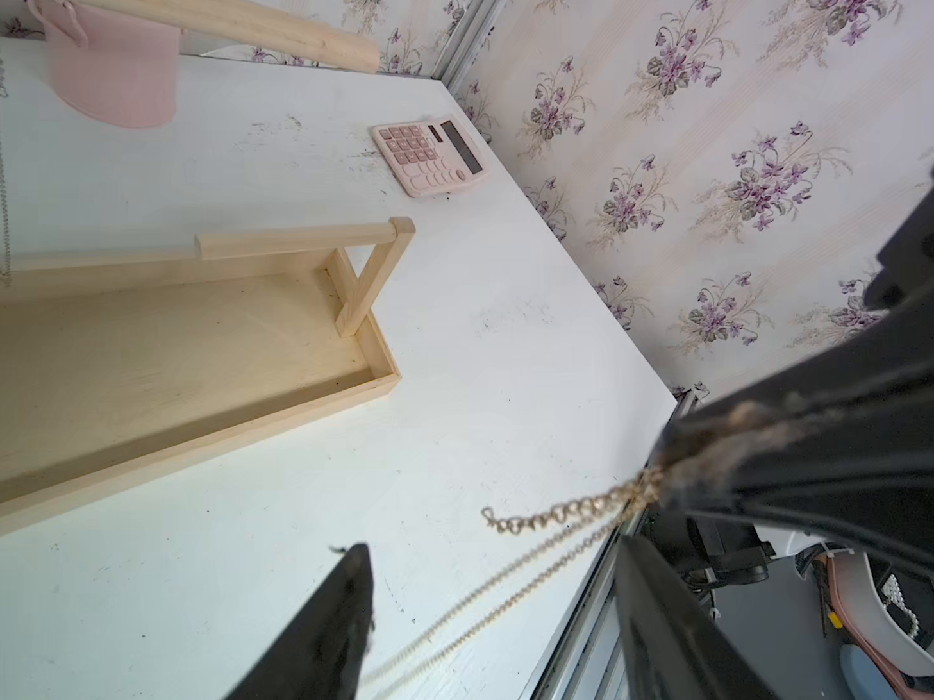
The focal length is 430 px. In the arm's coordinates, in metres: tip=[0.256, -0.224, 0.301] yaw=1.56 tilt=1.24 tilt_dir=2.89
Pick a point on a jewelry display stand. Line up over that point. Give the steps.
Jewelry display stand: pixel (129, 362)
Spot straight below the gripper: (503, 560)
Error right in the picture ≈ -0.135 m
Error up in the picture ≈ 0.158 m
Picture right, in the arm's axes = (cos(yaw), sin(yaw)) = (cos(1.56), sin(1.56)) = (0.011, 1.000)
Picture up, in the arm's axes = (-sin(yaw), cos(yaw)) = (-1.000, 0.011)
Move = error right × picture right + error up × picture up = -0.135 × (0.011, 1.000) + 0.158 × (-1.000, 0.011) = (-0.159, -0.133) m
Goal = tip + move = (0.256, -0.224) + (-0.159, -0.133) = (0.097, -0.357) m
Distance to move = √((-0.159)² + (-0.133)²) = 0.207 m
Lined up before moving (within 0.02 m)? 0.207 ≥ 0.02, so no
